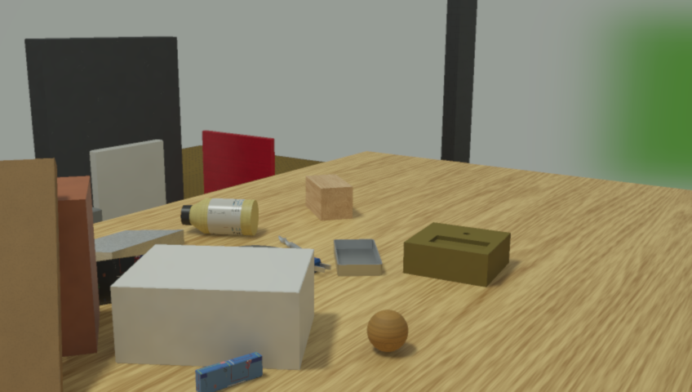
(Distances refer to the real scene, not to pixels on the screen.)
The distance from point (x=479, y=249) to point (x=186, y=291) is 15 in.
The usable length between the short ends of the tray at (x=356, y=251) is 4 in.
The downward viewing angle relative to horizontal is 13°.
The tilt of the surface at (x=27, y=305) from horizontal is 57°.
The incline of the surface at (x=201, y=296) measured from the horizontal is 90°.
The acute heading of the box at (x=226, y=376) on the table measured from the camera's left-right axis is 37°.
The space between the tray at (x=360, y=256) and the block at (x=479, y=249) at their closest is 1 in.
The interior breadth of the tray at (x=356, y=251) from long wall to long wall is 2 in.
